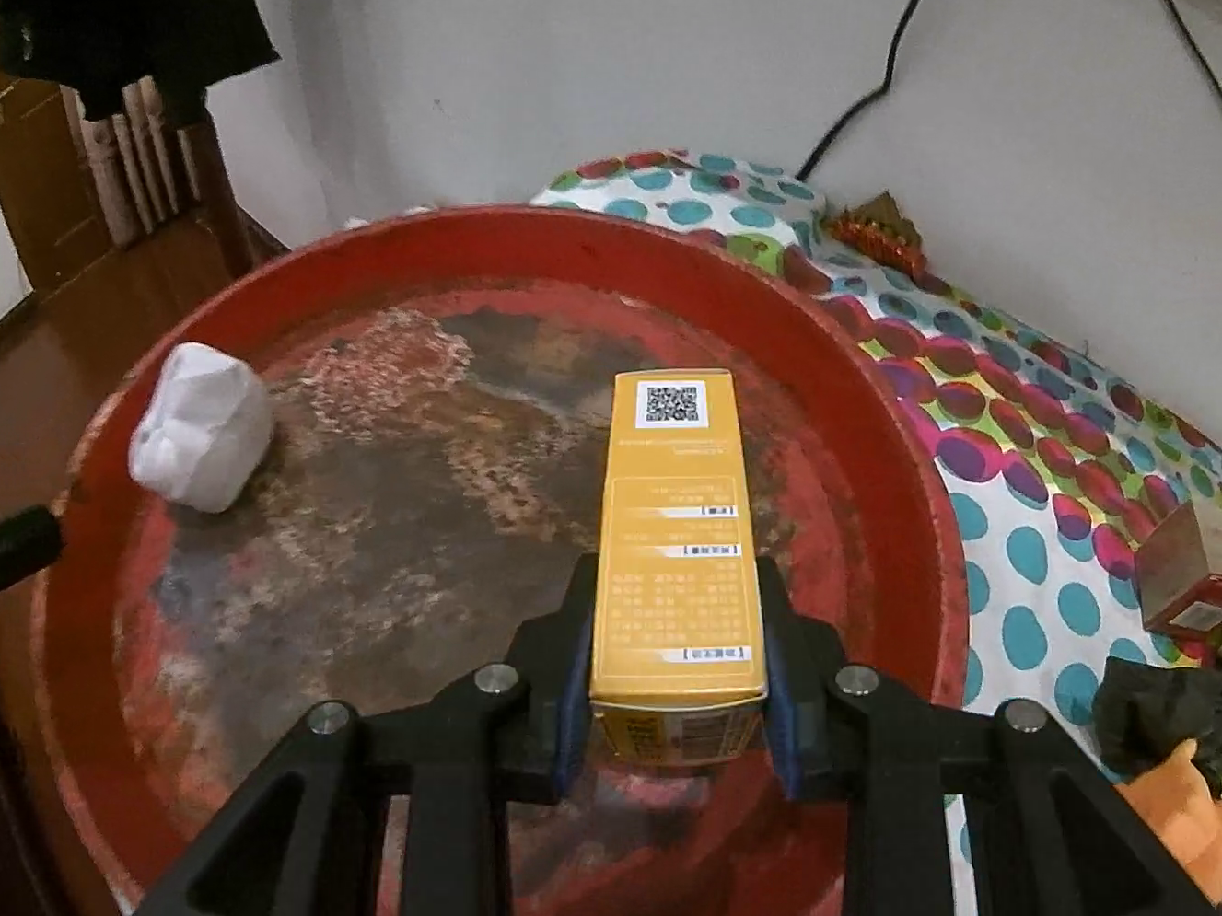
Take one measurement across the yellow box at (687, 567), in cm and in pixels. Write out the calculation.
Physical span ≈ 2.9 cm
Edges: (599, 567), (754, 567)
Apparent span = 754 - 599 = 155 px
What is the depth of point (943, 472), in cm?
21.7
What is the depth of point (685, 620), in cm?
9.4
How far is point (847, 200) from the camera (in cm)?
34.7
